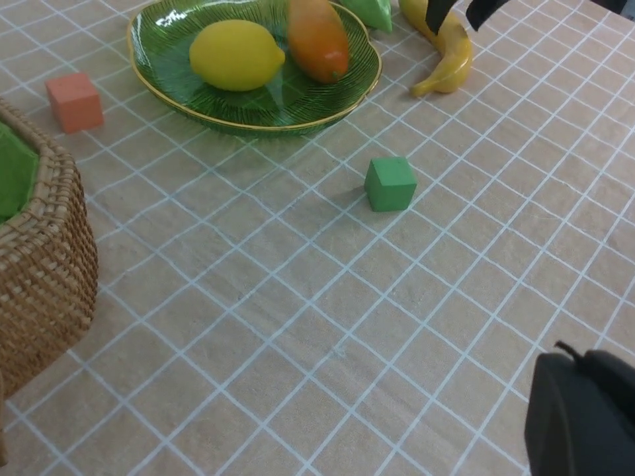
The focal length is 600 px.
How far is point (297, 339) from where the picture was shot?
46.7 centimetres

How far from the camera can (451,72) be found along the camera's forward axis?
0.662 meters

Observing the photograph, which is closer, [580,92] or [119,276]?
[119,276]

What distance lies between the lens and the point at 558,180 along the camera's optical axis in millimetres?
633

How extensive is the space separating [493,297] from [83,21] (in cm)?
55.5

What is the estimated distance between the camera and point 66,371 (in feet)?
1.391

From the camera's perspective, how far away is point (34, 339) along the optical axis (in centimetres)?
39.0

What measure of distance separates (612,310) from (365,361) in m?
0.239

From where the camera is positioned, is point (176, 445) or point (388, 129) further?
point (388, 129)

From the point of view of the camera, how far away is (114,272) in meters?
0.487

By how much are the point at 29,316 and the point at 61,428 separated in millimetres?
83

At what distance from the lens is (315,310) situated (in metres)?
0.487

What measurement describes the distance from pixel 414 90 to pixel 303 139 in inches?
6.18

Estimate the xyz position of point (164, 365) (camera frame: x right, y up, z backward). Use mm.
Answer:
(-111, -93, -438)

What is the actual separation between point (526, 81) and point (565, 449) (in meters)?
0.733

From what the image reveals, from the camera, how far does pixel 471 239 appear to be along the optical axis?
0.563 metres

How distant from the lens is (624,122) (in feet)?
2.362

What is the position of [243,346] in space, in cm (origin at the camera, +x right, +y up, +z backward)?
(-5.6, -8.3, -45.7)

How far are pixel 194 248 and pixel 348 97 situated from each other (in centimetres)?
23.1

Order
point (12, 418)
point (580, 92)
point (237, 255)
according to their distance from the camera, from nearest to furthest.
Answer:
point (12, 418), point (237, 255), point (580, 92)

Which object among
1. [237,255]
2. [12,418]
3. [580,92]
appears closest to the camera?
[12,418]

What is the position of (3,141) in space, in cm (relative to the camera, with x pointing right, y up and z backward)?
(-19.8, 6.1, -38.9)

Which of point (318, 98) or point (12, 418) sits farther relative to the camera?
point (318, 98)
